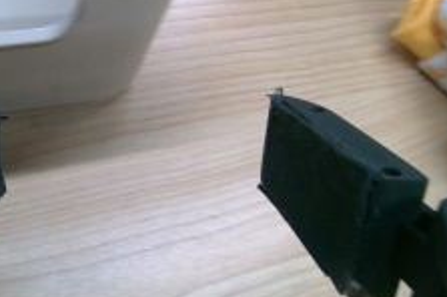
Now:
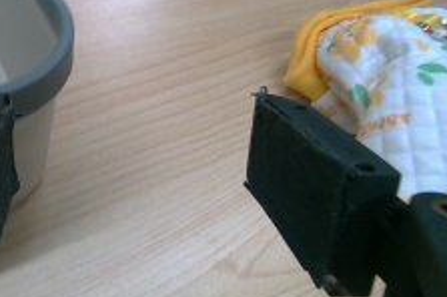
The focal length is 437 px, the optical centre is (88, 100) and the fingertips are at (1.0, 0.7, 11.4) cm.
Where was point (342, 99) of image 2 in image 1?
out of view
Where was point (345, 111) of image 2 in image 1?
out of view
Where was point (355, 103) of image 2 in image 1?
out of view
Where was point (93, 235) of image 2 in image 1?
[181, 145]
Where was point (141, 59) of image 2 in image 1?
out of view
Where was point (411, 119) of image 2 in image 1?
out of view
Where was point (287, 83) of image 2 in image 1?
[397, 37]
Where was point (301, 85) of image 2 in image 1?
[412, 41]
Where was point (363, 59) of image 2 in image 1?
out of view
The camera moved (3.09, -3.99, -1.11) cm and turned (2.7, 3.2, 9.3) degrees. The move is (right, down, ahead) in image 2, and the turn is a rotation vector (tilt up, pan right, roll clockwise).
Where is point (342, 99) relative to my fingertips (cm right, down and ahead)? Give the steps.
Match in image 1: out of view, so can't triangulate
Depth by eye ≈ 24.3 cm
Right of the camera = (x − centre x) × depth / focal length = (342 − 88) × 24.3 / 437 = 14.1 cm
Down from the camera = (y − centre y) × depth / focal length = (99 − 100) × 24.3 / 437 = -0.1 cm
From the fingertips = (right, down, depth) − fingertips = (14.1, -0.1, 24.3) − (1.0, 0.7, 11.4) = (13.1, -0.8, 12.9) cm
Would closing now pinch that exact spot? no
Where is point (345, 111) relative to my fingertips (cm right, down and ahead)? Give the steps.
Match in image 1: out of view, so can't triangulate
Depth by eye ≈ 24.8 cm
Right of the camera = (x − centre x) × depth / focal length = (345 − 88) × 24.8 / 437 = 14.6 cm
Down from the camera = (y − centre y) × depth / focal length = (111 − 100) × 24.8 / 437 = 0.6 cm
From the fingertips = (right, down, depth) − fingertips = (14.6, 0.6, 24.8) − (1.0, 0.7, 11.4) = (13.6, -0.1, 13.4) cm
Would closing now pinch that exact spot? no
